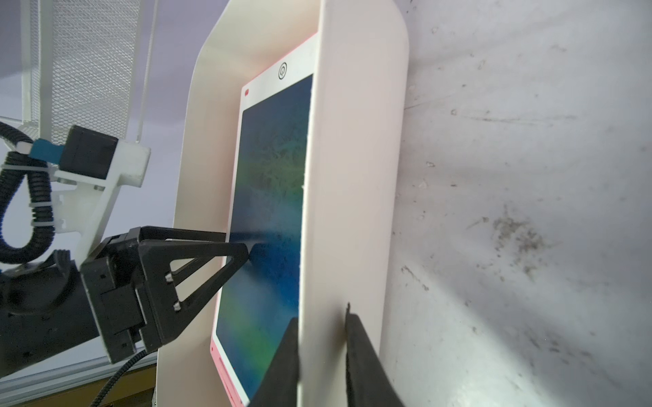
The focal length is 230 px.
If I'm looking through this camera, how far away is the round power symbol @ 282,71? 18.4 centimeters
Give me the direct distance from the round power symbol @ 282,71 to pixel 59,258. 19.9 centimeters
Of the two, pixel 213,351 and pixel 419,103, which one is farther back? Pixel 213,351
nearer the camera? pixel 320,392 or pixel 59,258 Pixel 320,392
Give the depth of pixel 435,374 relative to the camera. 11.4 centimeters
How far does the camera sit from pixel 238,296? 20.3 centimeters
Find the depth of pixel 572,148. 8.4 centimeters
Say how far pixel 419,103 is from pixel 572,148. 6.9 centimeters
